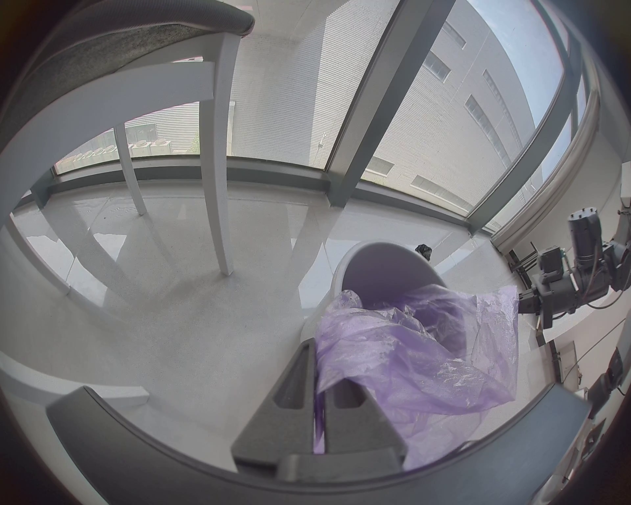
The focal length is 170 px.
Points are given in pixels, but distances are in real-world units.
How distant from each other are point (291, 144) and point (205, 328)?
2.151 feet

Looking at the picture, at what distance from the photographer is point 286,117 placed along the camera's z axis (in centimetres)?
49.6

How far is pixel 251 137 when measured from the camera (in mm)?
527

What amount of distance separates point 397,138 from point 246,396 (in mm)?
988

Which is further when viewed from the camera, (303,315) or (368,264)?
(303,315)

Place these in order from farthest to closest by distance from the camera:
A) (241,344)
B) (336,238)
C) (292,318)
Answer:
(336,238) > (292,318) > (241,344)

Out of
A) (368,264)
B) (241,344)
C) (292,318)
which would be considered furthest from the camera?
(292,318)

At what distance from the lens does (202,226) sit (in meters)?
0.427

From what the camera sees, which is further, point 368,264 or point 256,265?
point 256,265

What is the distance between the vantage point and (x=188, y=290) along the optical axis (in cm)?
32.3

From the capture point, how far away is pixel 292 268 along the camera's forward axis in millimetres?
445

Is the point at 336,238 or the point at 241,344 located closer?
the point at 241,344

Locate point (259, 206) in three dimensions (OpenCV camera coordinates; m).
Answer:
(-0.183, -0.158, 0.544)

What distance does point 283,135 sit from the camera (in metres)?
0.551

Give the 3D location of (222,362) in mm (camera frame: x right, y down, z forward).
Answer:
(-176, 209, 269)

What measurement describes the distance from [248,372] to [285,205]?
0.507 m

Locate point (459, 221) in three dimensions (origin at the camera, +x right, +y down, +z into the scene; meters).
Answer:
(1.185, -0.260, 1.121)

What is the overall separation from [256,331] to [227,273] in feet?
0.479

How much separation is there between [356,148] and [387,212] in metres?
0.413

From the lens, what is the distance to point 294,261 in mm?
461

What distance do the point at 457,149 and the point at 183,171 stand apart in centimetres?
128.8

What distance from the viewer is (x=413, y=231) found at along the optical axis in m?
0.787

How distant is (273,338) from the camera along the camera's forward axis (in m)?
0.330
